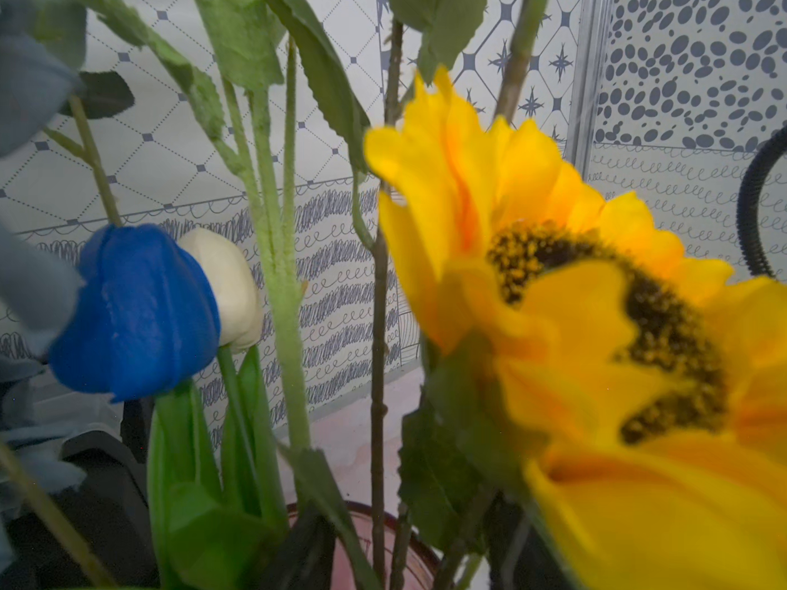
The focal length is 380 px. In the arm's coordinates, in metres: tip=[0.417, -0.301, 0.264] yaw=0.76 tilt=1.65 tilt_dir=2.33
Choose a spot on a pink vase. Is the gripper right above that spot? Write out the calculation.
Pink vase: at (343, 588)
Going straight down, the gripper lands at: (413, 500)
Offset right in the picture ≈ -0.023 m
Offset up in the picture ≈ 0.003 m
Picture right, in the arm's axes = (cos(yaw), sin(yaw)) = (cos(0.76), sin(0.76)) = (0.725, 0.689)
Picture up, in the arm's axes = (-sin(yaw), cos(yaw)) = (-0.689, 0.725)
Move = offset right × picture right + offset up × picture up = -0.023 × (0.725, 0.689) + 0.003 × (-0.689, 0.725) = (-0.019, -0.014) m
New position = tip + move = (0.417, -0.301) + (-0.019, -0.014) = (0.398, -0.315) m
Length of the move = √((-0.019)² + (-0.014)²) = 0.024 m
Lined up (within 0.02 m)? 0.024 ≥ 0.02, so no
